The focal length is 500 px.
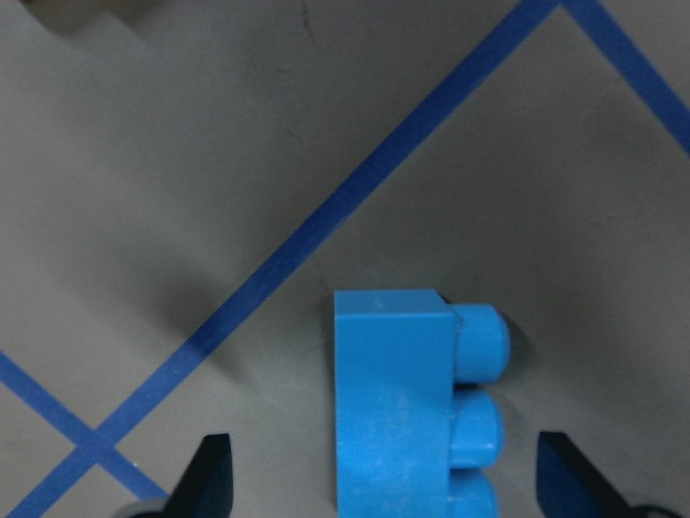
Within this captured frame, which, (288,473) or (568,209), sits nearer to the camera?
(568,209)

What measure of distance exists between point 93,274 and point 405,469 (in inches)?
5.10

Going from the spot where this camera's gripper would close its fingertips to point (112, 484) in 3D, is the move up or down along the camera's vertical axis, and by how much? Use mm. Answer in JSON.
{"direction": "down", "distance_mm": 31}

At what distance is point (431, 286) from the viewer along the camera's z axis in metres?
0.184

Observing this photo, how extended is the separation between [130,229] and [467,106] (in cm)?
12.6

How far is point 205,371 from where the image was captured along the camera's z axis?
189 mm

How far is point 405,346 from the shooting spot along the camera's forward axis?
155mm

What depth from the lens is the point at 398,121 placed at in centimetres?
17.1

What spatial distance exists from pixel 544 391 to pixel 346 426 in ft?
0.273

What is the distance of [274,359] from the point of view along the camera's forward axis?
188 mm

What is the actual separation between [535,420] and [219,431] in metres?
0.123

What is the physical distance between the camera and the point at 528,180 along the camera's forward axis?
0.175 meters

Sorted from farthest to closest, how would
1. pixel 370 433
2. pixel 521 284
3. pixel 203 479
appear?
pixel 521 284, pixel 370 433, pixel 203 479

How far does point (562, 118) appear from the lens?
0.172 metres

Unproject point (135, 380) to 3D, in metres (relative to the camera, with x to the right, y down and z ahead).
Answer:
(-0.080, 0.045, 0.189)

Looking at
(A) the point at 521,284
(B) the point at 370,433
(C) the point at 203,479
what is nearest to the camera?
(C) the point at 203,479

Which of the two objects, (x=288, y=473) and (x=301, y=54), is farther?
(x=288, y=473)

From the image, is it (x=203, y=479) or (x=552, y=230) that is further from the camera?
(x=552, y=230)

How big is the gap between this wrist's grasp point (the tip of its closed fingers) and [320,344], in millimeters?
44

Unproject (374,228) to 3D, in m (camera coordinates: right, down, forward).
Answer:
(0.010, -0.012, 0.179)

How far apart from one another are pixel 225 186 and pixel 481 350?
0.103 m

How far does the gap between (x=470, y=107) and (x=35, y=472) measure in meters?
0.215

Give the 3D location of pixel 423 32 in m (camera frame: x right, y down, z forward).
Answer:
(0.025, -0.076, 0.167)

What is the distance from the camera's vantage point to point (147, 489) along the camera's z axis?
0.650ft

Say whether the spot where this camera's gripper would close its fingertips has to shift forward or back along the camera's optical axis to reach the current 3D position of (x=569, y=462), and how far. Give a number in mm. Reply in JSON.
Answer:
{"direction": "back", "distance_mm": 34}

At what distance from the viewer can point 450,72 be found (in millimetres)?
169

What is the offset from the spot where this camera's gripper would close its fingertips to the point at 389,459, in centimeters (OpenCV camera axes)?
(0.1, 0.7, 0.2)
